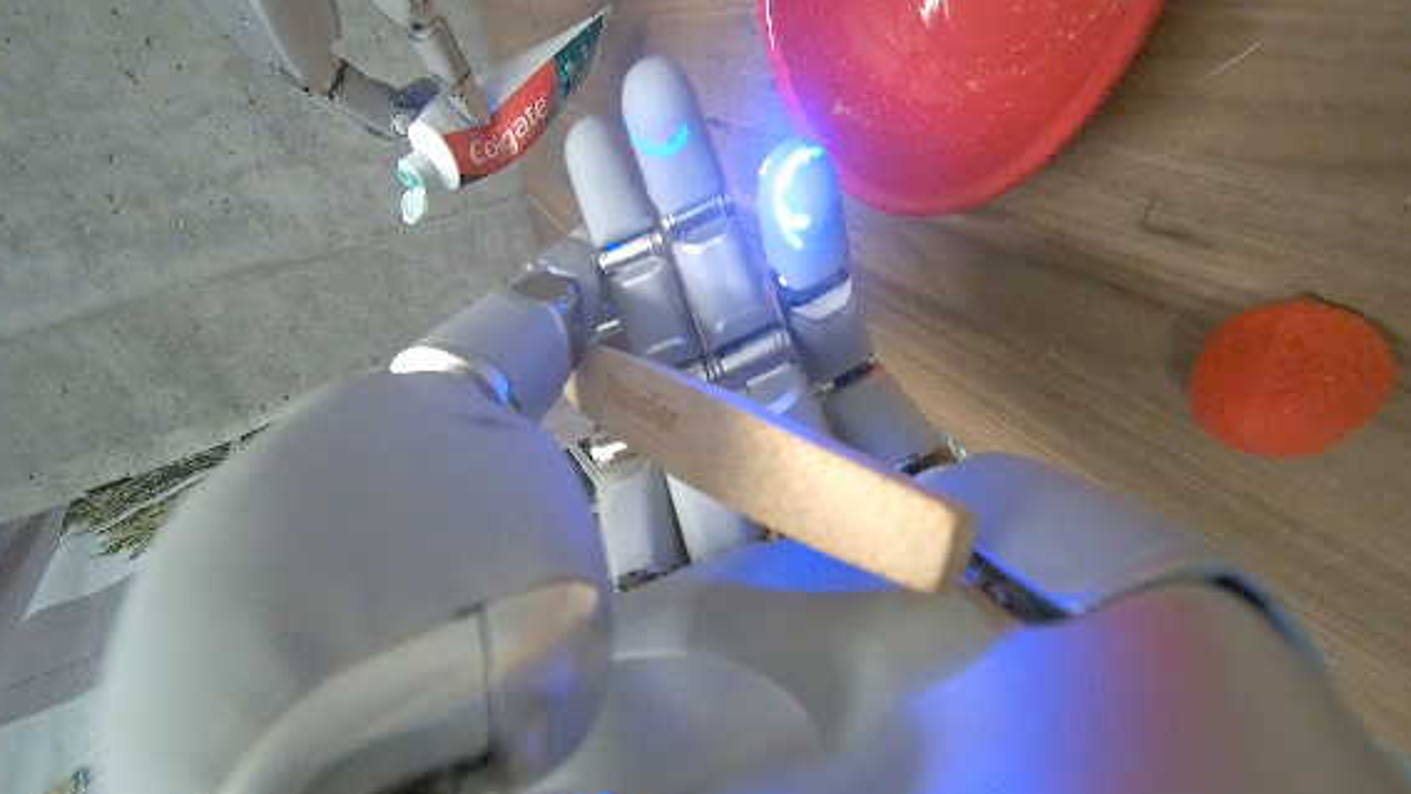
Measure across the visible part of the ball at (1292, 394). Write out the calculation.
Real size ≈ 4.3 cm
Endpoints: (1292, 297), (1292, 456)
Apparent size = 456 - 297 = 159 px
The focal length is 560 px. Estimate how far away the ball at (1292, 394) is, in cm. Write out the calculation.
Distance = focal length × real size / apparent size = 560 × 4.3 / 159 = 15.1 cm
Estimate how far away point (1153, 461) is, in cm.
22.3
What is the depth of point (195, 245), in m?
0.74
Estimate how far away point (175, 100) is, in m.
0.67
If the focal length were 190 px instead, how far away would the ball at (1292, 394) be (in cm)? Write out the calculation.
Distance = focal length × real size / apparent size = 190 × 4.3 / 159 = 5.1 cm
